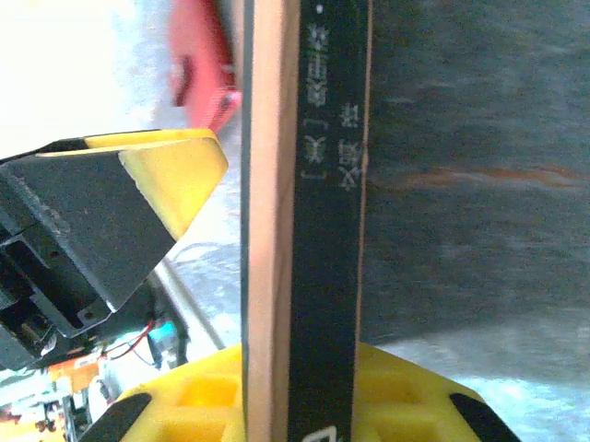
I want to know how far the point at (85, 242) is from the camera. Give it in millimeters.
119 mm.

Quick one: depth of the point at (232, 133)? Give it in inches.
9.3 in.

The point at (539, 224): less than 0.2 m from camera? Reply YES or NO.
YES.

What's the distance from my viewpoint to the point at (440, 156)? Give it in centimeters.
12.3 cm.

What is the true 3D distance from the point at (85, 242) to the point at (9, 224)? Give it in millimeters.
23 mm.

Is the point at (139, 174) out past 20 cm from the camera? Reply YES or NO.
NO.

